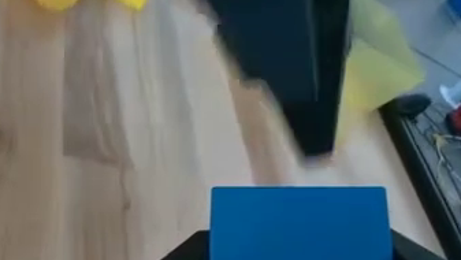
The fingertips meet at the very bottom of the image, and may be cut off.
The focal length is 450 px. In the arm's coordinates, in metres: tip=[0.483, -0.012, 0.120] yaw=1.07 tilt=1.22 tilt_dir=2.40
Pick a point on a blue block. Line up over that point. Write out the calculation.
Blue block: at (301, 259)
Where the gripper would land: (286, 251)
Offset right in the picture ≈ -0.008 m (measured in the arm's xy plane; from this camera angle, the point appears right of the landing spot)
Offset up in the picture ≈ -0.014 m
Picture right, in the arm's axes = (cos(yaw), sin(yaw)) = (cos(1.07), sin(1.07)) = (0.480, 0.877)
Picture up, in the arm's axes = (-sin(yaw), cos(yaw)) = (-0.877, 0.480)
Move = offset right · picture right + offset up · picture up = -0.008 · (0.480, 0.877) + (-0.014) · (-0.877, 0.480) = (0.008, -0.014) m
Goal = tip + move = (0.483, -0.012) + (0.008, -0.014) = (0.491, -0.026) m
Distance to move = √(0.008² + (-0.014)²) = 0.016 m
Lined up already (within 0.02 m)? 0.016 < 0.02, so yes
